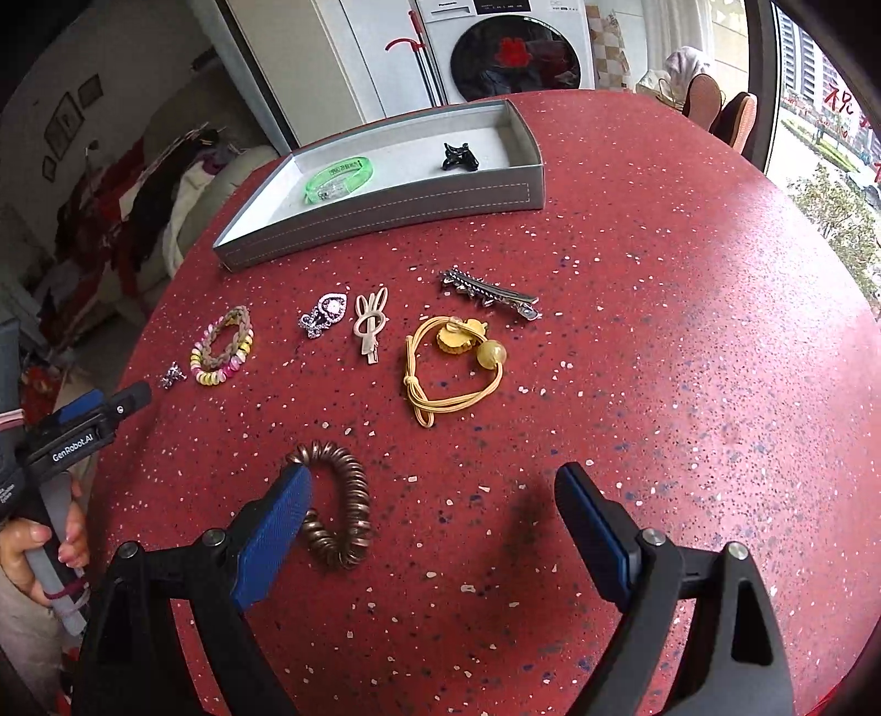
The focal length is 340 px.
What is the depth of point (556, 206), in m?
0.212
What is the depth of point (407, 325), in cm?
18.6
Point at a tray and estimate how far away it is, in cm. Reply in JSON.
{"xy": [408, 190], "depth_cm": 20.8}
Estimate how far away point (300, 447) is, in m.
0.147
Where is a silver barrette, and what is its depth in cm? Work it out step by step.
Position in the image: (328, 312)
Edges: (305, 328), (346, 296)
Size in pixels = √((346 − 305)² + (328 − 296)²) = 52 px
True size ≈ 3.2 cm
Distance from the camera = focal length × true size ÷ size in pixels = 340 × 3.2 ÷ 52 = 20.9 cm
